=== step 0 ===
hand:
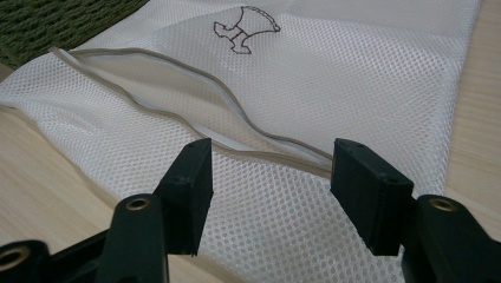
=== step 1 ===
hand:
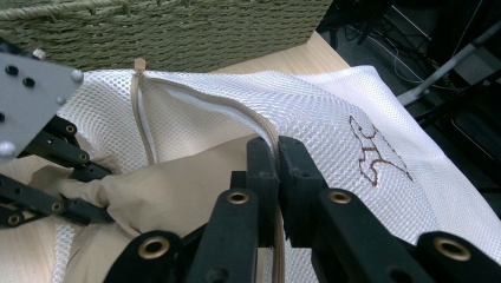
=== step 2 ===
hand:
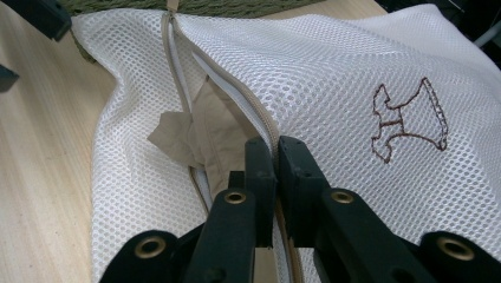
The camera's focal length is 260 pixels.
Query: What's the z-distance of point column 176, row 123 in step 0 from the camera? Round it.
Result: 0.21 m
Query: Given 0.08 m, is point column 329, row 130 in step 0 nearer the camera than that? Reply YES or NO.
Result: NO
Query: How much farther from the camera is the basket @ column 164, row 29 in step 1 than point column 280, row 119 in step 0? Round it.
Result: 0.05 m
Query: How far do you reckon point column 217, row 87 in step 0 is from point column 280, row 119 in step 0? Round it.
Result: 0.06 m
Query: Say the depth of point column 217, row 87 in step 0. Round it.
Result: 0.19 m
